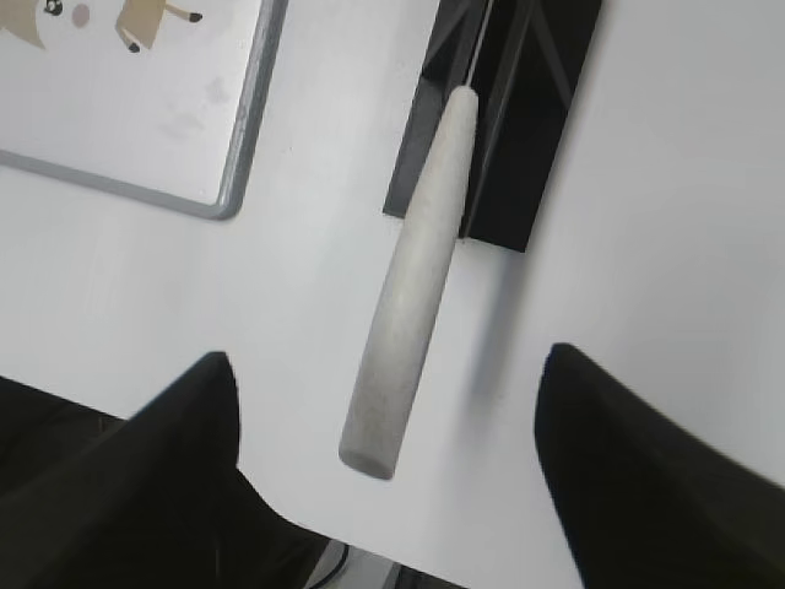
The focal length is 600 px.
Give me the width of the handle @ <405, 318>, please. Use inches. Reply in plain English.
Side to side, the width of the handle @ <405, 318> is about 0.7 in.
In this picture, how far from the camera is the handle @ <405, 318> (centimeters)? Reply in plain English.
The handle @ <405, 318> lies at roughly 18.2 cm from the camera.
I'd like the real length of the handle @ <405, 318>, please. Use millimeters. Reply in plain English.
Measured along its longest side, the handle @ <405, 318> is about 123 mm.
